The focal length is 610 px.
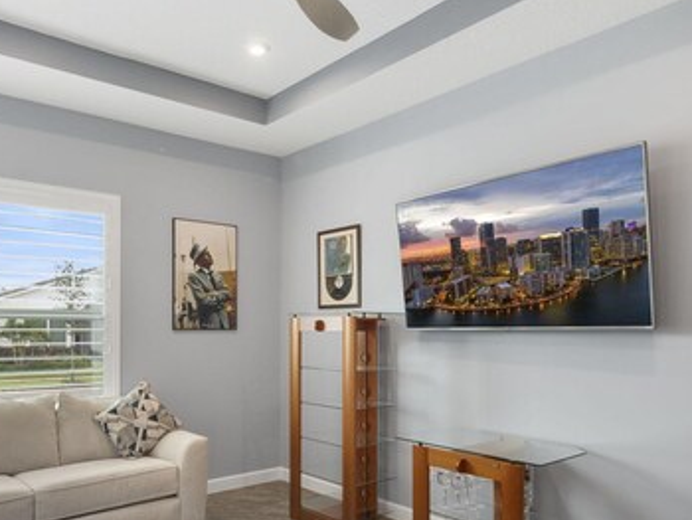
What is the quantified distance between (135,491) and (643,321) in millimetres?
2869

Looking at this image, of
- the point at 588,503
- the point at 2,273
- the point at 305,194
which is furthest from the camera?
the point at 305,194

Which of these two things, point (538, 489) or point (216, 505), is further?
point (216, 505)

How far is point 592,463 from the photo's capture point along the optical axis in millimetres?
3255

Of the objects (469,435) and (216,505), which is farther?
(216,505)

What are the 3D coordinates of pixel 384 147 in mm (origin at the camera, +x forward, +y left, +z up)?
(4555, -255, 787)

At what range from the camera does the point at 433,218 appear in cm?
392

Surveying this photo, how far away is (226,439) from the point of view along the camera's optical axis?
4827 mm

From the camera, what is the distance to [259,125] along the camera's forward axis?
15.1ft

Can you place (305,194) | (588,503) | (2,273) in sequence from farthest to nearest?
1. (305,194)
2. (2,273)
3. (588,503)

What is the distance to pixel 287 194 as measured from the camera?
212 inches

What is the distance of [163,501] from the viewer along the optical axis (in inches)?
138

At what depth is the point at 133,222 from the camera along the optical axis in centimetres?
448

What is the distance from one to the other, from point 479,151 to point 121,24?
2.21 meters

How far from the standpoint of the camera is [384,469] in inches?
168

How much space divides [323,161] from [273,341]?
5.17 ft

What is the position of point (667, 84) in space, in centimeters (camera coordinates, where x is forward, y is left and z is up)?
(319, -151, 81)

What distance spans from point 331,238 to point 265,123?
3.28 ft

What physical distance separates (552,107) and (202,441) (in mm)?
2853

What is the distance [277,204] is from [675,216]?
319 centimetres

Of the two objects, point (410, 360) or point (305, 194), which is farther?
point (305, 194)

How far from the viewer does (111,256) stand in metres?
4.33

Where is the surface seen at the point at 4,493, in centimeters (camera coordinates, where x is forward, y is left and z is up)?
(294, 180, -122)
